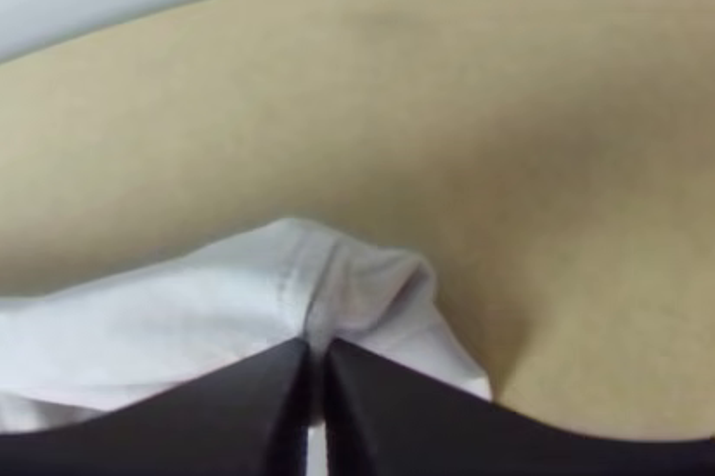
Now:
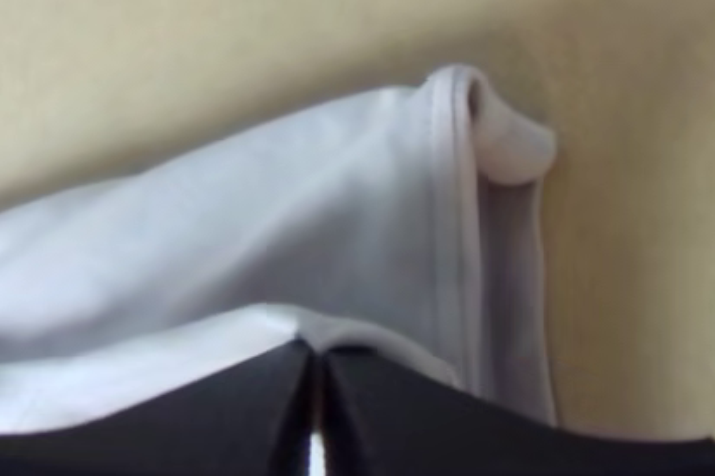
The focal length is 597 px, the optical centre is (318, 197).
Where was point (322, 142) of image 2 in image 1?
hidden
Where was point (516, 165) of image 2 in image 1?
hidden
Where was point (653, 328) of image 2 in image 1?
out of view
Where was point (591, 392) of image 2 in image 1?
out of view
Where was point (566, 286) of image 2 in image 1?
out of view
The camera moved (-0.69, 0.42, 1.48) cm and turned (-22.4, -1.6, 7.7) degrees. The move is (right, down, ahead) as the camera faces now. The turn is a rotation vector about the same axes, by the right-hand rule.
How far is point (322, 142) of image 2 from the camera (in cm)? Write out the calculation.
Match in image 1: hidden, so can't triangulate
Estimated depth ≈ 17.2 cm
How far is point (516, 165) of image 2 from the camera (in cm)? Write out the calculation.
Match in image 1: hidden, so can't triangulate
Estimated depth ≈ 16.0 cm
